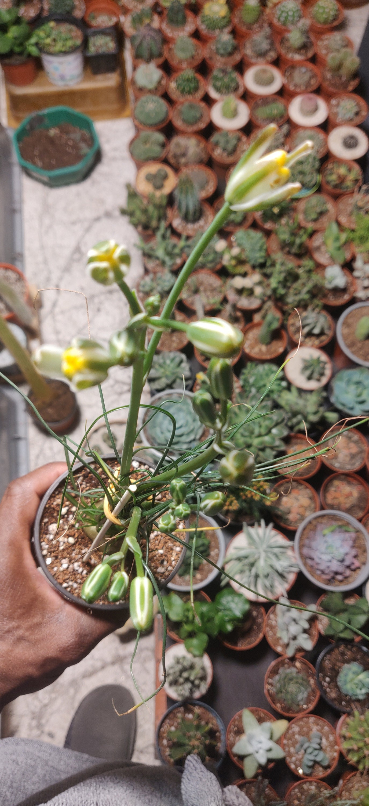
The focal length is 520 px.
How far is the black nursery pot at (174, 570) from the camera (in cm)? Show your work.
Edges: (51, 481), (171, 578)
Physical span ≈ 28.5 cm
Span in the image = sqrt((171 - 51)^2 + (578 - 481)^2) = 154 px
Distance from the camera = focal length * physical span / span in the image = 520 * 28.5 / 154 = 96.2 cm
